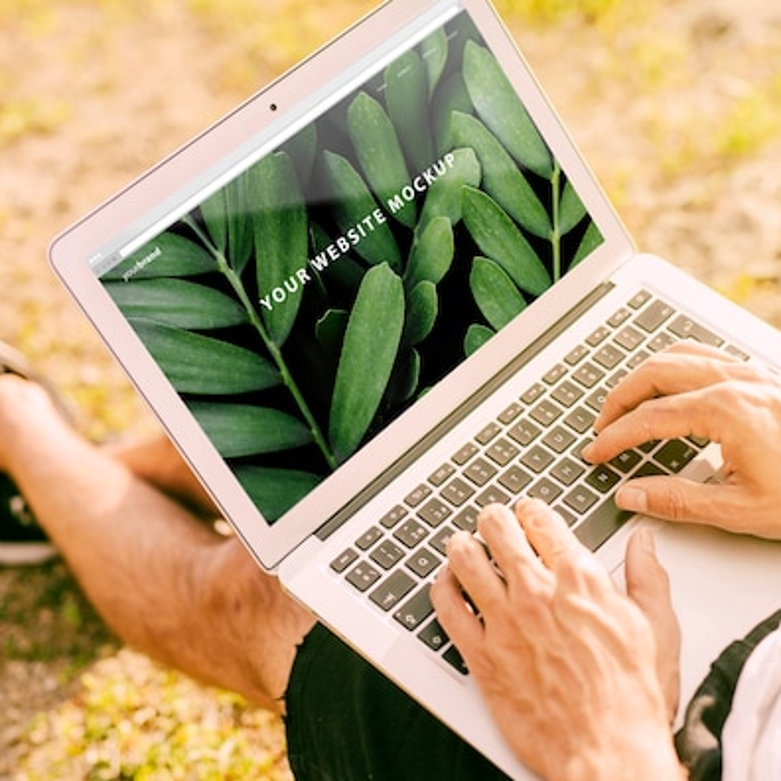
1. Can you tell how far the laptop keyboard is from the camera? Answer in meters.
1.019 meters.
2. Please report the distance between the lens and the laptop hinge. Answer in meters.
1.050 meters.
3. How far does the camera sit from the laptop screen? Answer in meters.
1.003 meters.
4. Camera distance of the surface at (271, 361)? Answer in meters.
0.987 meters.
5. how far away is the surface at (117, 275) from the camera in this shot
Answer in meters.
0.943 meters.
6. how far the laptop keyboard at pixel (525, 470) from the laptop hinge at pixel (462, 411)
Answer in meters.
0.061 meters.
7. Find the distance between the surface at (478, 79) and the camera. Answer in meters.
1.025 meters.
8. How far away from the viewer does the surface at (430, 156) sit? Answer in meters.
1.017 meters.
